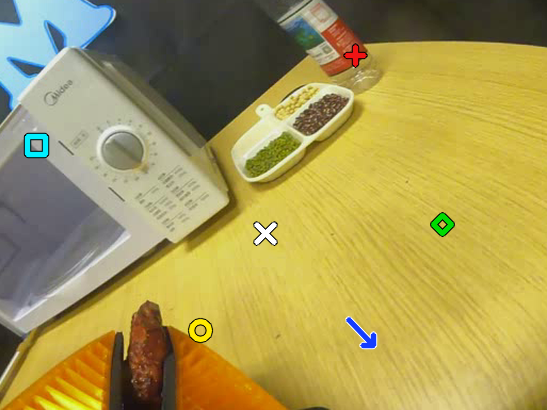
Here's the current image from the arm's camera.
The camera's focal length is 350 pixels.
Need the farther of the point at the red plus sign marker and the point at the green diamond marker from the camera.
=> The more distant is the point at the red plus sign marker.
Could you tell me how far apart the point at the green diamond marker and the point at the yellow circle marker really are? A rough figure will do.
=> roughly 7 inches
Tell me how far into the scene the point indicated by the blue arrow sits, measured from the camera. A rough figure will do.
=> It's 6 inches away.
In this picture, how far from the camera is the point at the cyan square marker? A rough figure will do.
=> Depth: 10 inches.
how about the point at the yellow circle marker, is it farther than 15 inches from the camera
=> no
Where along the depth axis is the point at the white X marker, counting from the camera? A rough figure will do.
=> The depth is 11 inches.
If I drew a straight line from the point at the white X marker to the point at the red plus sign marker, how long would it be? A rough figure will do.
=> About 9 inches.
